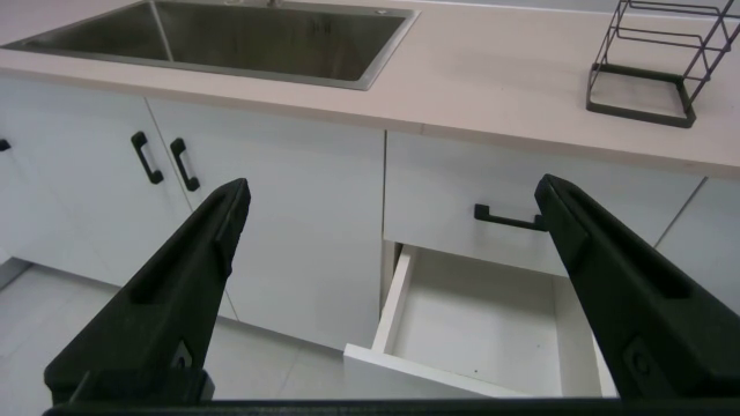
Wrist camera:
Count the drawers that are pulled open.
One drawer

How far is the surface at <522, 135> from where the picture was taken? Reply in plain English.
17.5 inches, roughly.

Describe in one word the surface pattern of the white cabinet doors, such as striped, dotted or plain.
Plain

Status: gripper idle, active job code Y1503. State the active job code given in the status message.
The active job code is Y1503.

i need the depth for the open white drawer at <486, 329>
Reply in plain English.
Its depth is about 28.1 inches.

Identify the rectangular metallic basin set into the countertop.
A kitchen sink

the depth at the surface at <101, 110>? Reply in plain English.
That's 25.0 inches.

